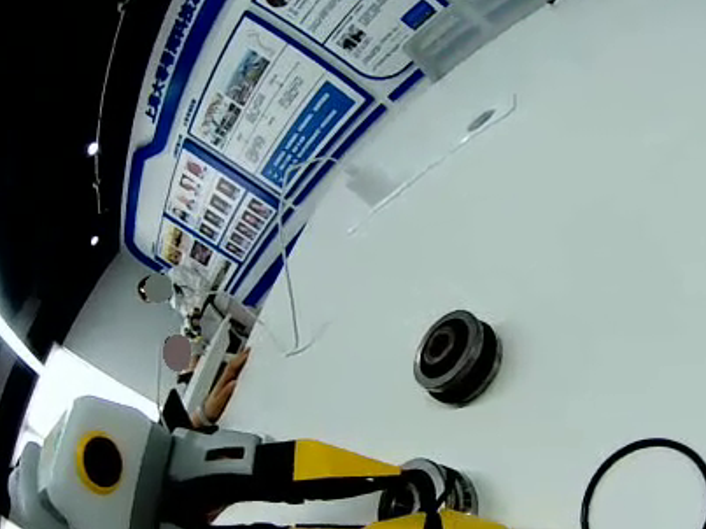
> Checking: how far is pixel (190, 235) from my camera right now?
353.6 centimetres
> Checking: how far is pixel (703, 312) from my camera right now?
8.1 centimetres
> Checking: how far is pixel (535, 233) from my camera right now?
18.7 centimetres
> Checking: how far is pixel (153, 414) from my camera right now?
366.2 centimetres
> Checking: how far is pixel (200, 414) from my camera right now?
71.1 centimetres
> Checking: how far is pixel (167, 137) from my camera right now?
269.6 centimetres
